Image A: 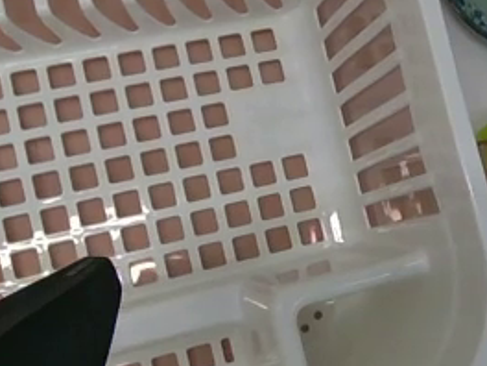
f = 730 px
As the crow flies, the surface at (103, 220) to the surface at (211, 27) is 5.6 inches.
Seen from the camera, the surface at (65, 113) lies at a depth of 18.5 inches.
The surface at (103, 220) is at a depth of 18.2 inches.
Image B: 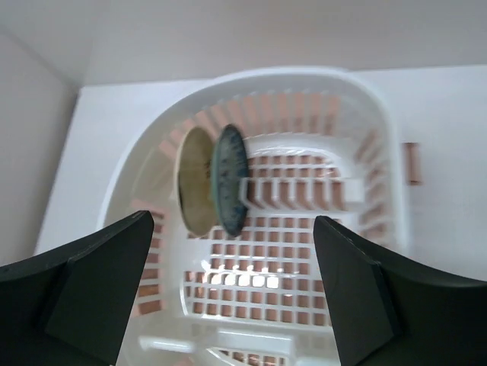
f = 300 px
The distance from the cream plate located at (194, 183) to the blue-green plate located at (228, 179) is 1.9 inches.
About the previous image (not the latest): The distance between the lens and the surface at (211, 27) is 19.1 inches.
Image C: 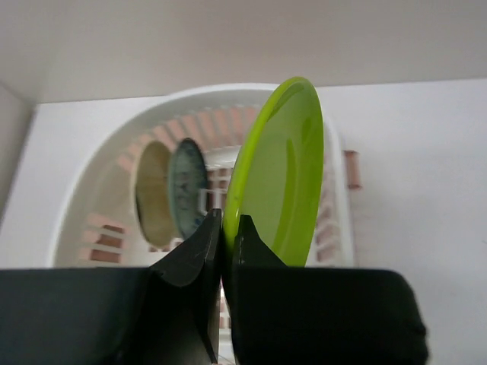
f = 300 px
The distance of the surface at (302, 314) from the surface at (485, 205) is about 21.2 inches.
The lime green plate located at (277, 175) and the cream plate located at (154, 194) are 9.5 inches apart.
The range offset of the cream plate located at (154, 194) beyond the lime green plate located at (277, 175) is 7.8 inches.
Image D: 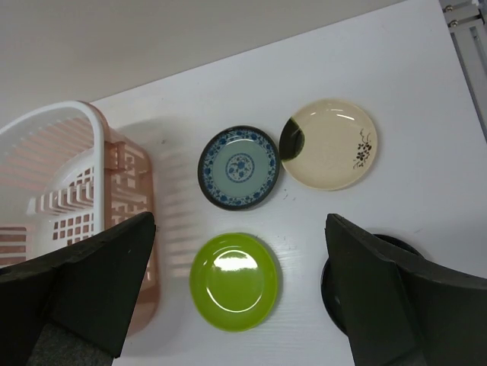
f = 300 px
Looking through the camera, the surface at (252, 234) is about 19.4 inches away.
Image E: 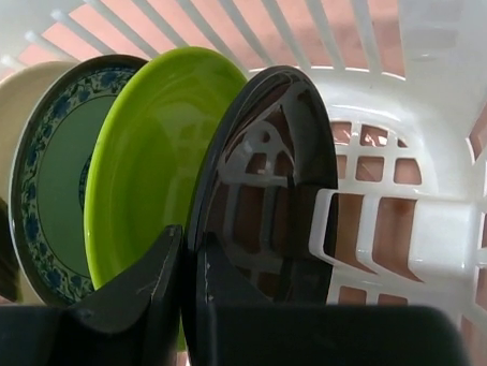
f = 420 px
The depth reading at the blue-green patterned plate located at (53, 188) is 7.6 inches.
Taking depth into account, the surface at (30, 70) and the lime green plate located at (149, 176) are 4.2 inches apart.
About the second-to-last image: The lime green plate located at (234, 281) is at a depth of 18.9 inches.
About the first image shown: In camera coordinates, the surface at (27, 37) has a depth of 17.9 inches.
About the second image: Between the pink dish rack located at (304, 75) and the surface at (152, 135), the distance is 7.9 inches.
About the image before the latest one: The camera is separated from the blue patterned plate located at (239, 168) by 20.6 inches.
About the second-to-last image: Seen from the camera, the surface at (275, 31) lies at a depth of 21.0 inches.
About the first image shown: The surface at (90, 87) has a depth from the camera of 18.6 inches.
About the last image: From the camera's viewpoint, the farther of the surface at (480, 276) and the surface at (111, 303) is the surface at (480, 276).
